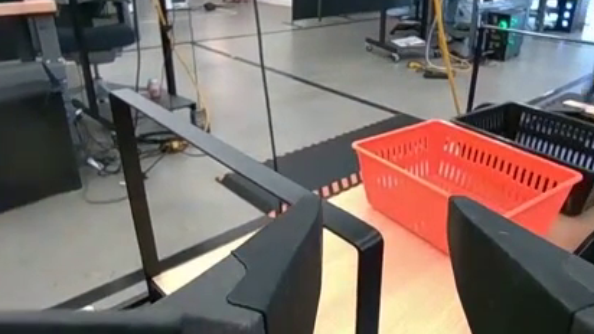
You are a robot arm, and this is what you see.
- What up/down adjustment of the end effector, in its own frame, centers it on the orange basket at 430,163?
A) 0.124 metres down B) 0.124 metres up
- A
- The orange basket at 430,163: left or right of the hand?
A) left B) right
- B
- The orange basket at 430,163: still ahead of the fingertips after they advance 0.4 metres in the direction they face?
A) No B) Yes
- A
